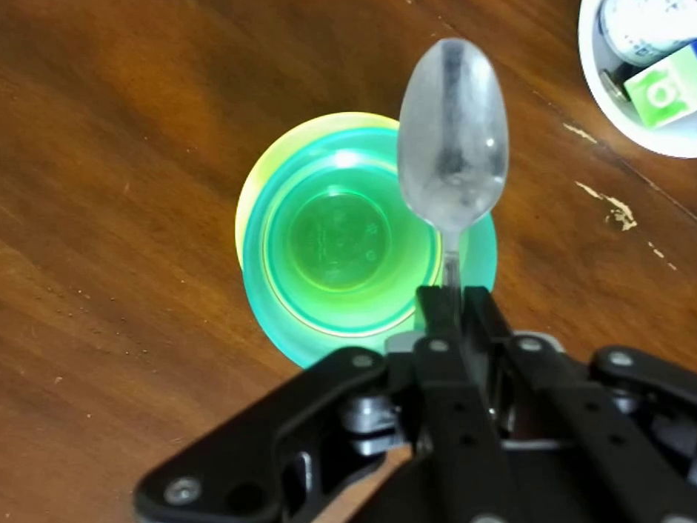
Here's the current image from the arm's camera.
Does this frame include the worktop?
Yes
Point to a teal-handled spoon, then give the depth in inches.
No teal-handled spoon visible
